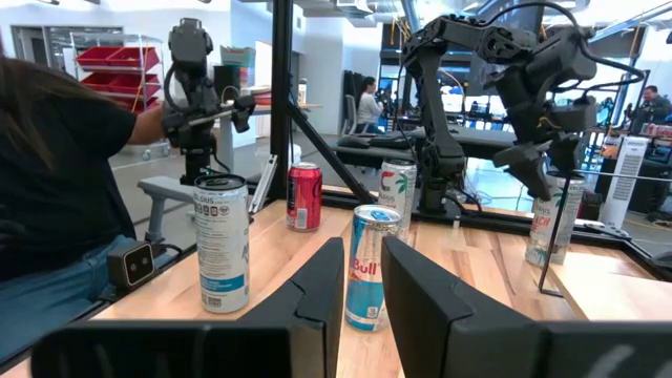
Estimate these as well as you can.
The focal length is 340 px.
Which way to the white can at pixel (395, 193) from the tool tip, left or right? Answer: Right!
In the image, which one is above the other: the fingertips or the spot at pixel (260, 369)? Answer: The fingertips
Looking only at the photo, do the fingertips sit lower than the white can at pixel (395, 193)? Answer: Yes
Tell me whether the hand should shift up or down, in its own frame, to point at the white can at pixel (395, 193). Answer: Down
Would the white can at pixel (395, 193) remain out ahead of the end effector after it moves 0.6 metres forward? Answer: No
